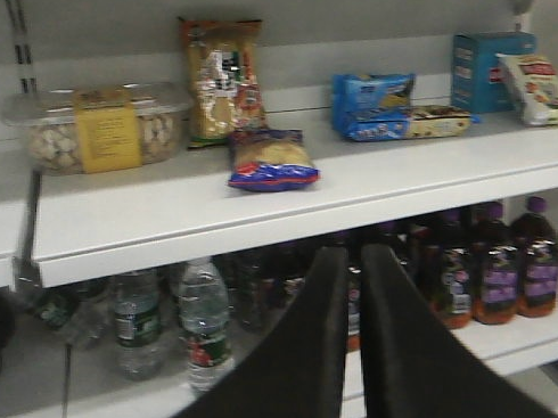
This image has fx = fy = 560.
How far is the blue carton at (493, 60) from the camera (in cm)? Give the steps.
Physical span ≈ 15.2 cm
Edge pixels: (493, 33), (493, 112)
Span in pixels = 112 - 33 = 79 px
Distance = focal length × physical span / span in pixels = 560 × 15.2 / 79 = 107.7 cm
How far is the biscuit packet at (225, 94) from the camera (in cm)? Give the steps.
Physical span ≈ 18.2 cm
Edge pixels: (220, 21), (228, 135)
Span in pixels = √((228 - 220)² + (135 - 21)²) = 114 px
Distance = focal length × physical span / span in pixels = 560 × 18.2 / 114 = 89.4 cm
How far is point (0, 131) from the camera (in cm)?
85.2
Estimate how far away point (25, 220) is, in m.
0.658
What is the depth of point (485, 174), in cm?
81.1
